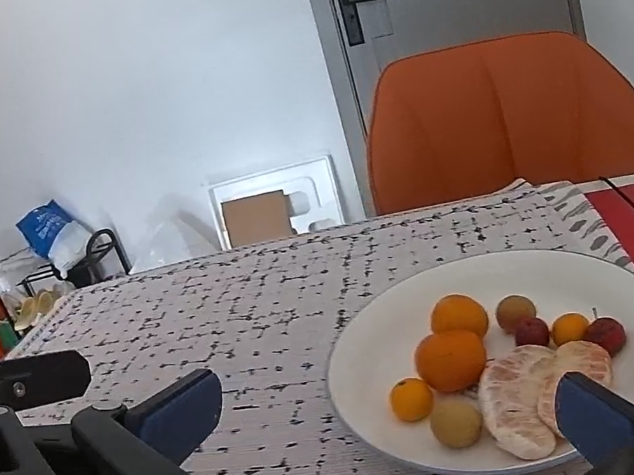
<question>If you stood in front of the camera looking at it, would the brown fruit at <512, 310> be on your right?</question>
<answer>no</answer>
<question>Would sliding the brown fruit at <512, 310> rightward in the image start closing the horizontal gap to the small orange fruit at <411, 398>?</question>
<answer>no</answer>
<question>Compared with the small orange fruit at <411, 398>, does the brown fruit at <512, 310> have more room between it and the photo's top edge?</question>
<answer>no</answer>
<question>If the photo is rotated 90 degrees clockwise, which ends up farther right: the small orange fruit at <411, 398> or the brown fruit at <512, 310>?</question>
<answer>the brown fruit</answer>
